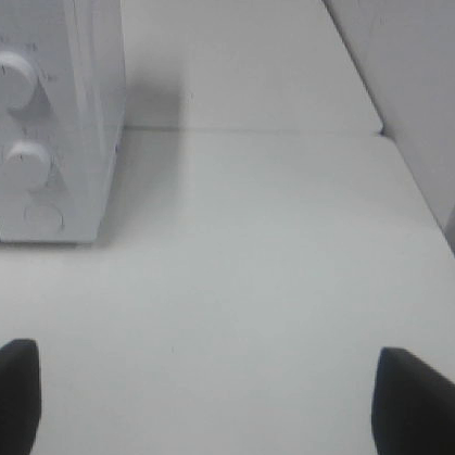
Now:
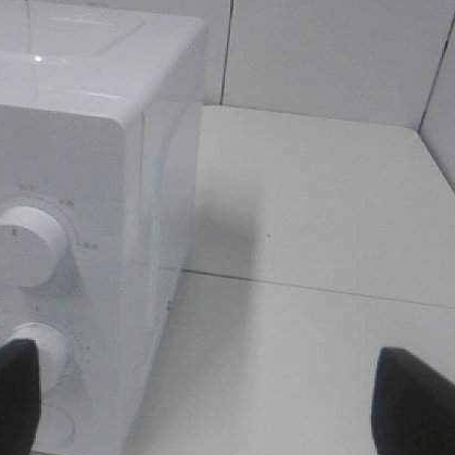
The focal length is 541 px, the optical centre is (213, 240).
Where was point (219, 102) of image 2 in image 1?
out of view
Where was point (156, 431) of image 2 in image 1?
[120, 226]
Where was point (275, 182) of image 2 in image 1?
[196, 54]
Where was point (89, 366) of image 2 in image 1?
[65, 169]
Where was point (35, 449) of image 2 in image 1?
[39, 240]
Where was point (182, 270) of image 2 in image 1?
[124, 127]
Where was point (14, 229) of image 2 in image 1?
[2, 67]
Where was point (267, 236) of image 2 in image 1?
[192, 96]
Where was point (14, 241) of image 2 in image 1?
[3, 76]
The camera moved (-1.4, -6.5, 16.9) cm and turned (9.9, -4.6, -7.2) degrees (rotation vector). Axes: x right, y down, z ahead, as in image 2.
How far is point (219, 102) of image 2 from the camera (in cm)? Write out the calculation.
Same point in image 1: out of view, so can't triangulate
Depth by eye: about 101.2 cm
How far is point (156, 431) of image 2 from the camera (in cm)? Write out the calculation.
Same point in image 1: (120, 226)
Lens distortion: small
Without the rotation = (120, 226) rotated by (-9.9, 4.6, 7.2) degrees = (160, 311)
Shift in y = 311 - 431 = -120 px
Pixels from centre = 311 - 240 = 71 px
Depth = (focal length * move down - pixels from centre * move ahead) / shift = (541 * (-6.5) - 71 * 16.9) / (-120) = (-3516.5 - 1199.9) / (-120) = -4716.4 / (-120) = 39.3 cm
